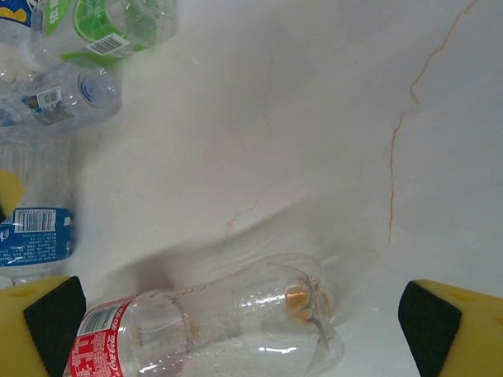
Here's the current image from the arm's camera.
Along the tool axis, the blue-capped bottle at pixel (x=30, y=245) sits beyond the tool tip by 141 millimetres.
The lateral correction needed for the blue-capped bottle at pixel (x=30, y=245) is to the left.
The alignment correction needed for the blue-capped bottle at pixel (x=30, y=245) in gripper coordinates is 173 millimetres left and 95 millimetres down.
